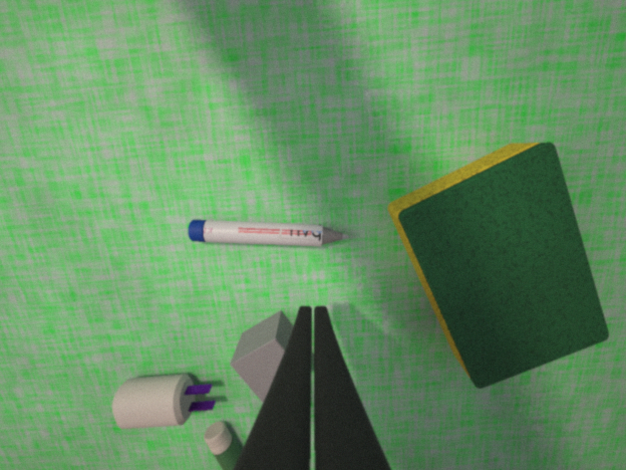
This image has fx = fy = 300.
Question: Is the charger near (158,401) set back farther from the camera than the point at (460,12)?
A) Yes
B) No
Answer: A) Yes

Question: How far away from the viewer does the sponge near (503,262) sit?
A) 148 mm
B) 287 mm
Answer: A) 148 mm

Question: Please report the distance between the lens and the point at (150,100).
A) 155 mm
B) 80 mm
Answer: A) 155 mm

Question: Tell me the distance from the viewpoint to the point at (251,36).
A) 73 mm
B) 147 mm
Answer: B) 147 mm

Question: Is the point at (461,113) set back farther from the camera than the point at (284,321)?
A) Yes
B) No
Answer: B) No

